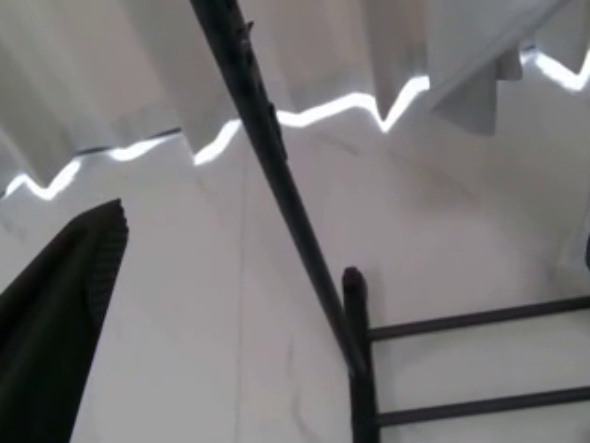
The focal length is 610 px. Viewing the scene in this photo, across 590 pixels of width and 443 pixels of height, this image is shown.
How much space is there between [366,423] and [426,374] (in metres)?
0.12

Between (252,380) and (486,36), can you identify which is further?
(252,380)

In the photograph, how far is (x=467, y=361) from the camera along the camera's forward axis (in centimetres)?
85.3

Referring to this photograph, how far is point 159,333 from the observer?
1.00 m

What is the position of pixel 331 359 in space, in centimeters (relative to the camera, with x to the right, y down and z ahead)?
(5.3, 20.6, 90.3)

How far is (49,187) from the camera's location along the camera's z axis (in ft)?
4.25

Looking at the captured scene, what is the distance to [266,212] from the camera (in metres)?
1.12

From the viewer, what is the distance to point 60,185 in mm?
1291

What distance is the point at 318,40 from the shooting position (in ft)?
3.87

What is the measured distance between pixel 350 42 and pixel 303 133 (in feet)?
0.65

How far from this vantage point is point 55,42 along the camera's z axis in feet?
3.71

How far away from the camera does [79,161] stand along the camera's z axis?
131.9cm

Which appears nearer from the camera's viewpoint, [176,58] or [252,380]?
[252,380]

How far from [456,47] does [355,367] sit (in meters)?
0.43

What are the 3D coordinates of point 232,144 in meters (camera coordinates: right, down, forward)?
(-0.130, -0.156, 1.258)

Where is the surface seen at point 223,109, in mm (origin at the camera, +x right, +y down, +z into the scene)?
(-149, -229, 1263)

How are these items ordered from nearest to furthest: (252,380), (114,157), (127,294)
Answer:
(252,380)
(127,294)
(114,157)

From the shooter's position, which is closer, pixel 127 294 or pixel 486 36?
pixel 486 36

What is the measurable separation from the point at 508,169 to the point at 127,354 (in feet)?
2.36

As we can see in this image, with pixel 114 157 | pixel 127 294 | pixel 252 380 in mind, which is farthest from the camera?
pixel 114 157

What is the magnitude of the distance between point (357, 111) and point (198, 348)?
1.905ft

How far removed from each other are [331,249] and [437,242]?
0.585 ft

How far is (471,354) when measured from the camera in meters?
0.86
